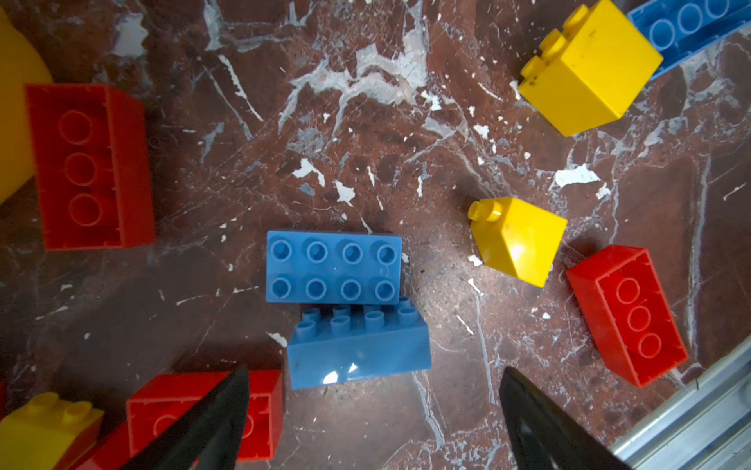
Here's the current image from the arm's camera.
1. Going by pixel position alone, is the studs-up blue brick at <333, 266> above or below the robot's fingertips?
above
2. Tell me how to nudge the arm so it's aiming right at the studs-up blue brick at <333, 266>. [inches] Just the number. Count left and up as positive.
(0.7, 0.7)
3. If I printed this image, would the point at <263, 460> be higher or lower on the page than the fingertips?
lower
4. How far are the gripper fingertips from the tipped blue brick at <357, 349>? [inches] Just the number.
1.0
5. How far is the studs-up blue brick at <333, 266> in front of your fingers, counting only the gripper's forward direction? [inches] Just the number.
1.7
